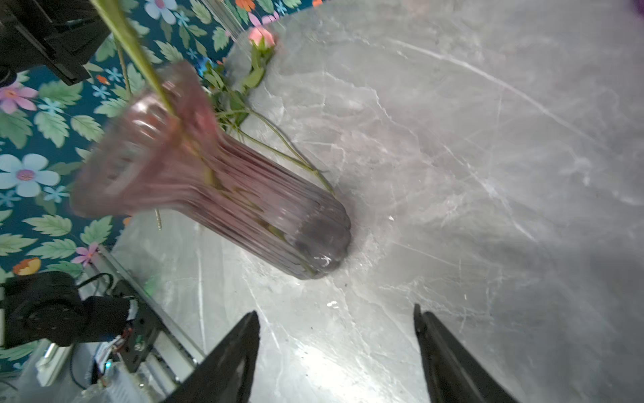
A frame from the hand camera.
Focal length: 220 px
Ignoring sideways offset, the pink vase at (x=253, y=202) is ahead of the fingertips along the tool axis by 0.086 metres.
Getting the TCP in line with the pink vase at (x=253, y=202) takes 0.060 metres to the left and 0.009 metres up.
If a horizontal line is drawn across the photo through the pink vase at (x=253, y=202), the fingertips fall below it.
